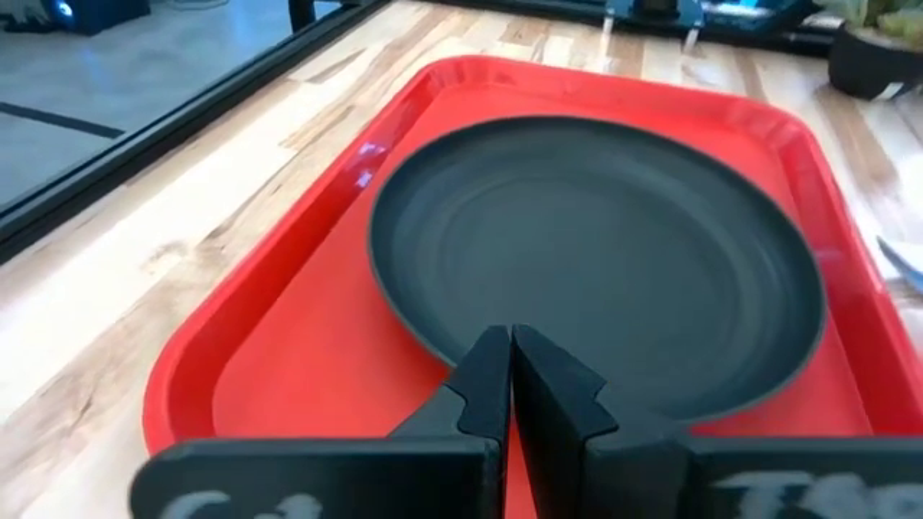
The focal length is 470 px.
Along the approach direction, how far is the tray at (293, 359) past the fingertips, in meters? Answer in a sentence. Projected onto the approach axis, the distance from the fingertips to the tray at (293, 359) comes to 0.113 meters.
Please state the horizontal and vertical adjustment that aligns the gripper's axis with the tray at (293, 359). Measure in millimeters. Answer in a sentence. To line the gripper up with the tray at (293, 359) in its own frame, it should move 100 millimeters left and 73 millimeters down.
